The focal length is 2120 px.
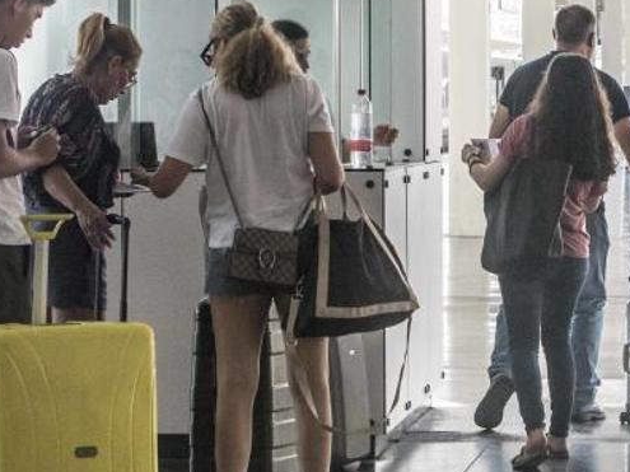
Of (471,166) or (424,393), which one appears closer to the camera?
(471,166)

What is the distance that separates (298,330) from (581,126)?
1798 millimetres

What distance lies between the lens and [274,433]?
744 cm

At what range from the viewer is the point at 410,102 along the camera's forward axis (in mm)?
9505

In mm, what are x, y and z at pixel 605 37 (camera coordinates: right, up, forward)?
(5620, 3859, 40840)

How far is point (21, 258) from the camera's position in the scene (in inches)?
253

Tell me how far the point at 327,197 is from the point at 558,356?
1069 mm

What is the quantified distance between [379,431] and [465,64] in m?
15.1

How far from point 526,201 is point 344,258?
143 cm

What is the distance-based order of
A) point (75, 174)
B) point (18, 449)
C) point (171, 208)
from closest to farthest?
point (18, 449) → point (75, 174) → point (171, 208)

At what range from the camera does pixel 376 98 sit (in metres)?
9.48

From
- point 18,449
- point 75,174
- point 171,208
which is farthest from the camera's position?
point 171,208

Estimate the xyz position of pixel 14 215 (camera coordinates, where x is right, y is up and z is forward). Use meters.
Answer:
(-0.89, 0.06, 6.39)

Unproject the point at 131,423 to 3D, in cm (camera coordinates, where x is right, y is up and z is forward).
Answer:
(-52, -54, 618)

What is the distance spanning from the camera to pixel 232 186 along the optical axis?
6.63 m

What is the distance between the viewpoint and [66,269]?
7137mm

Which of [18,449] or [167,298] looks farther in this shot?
[167,298]

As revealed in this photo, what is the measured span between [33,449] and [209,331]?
3.89 ft

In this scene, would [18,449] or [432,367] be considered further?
[432,367]

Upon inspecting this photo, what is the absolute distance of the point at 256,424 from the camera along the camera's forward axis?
7.46 meters

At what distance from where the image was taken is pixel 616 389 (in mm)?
10816

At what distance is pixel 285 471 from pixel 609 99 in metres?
2.53

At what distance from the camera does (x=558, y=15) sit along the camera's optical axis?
8532mm
